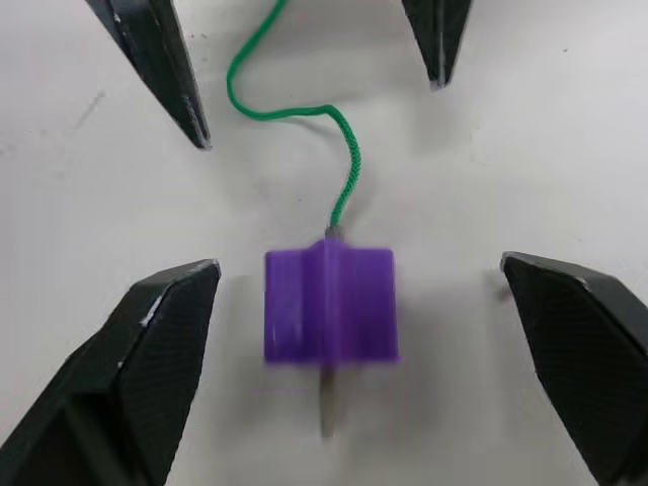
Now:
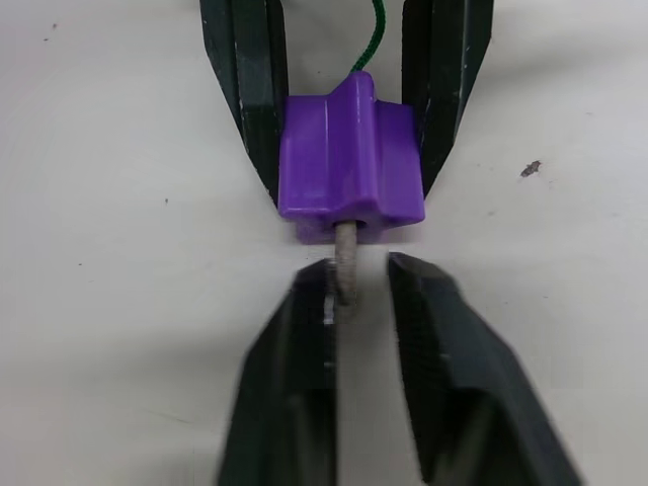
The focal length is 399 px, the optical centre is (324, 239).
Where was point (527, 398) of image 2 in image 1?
on the gripper
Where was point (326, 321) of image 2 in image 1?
on the gripper
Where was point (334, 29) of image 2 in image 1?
[319, 160]
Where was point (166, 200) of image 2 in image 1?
hidden
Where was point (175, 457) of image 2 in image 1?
out of view
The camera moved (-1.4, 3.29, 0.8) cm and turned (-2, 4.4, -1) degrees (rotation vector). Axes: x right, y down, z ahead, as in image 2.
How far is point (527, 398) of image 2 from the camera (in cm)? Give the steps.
Same point in image 1: it moves with the camera, so can't triangulate
Depth by eye ≈ 6.2 cm
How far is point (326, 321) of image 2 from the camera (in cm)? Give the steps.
Same point in image 1: it moves with the camera, so can't triangulate
Depth by eye ≈ 6.9 cm
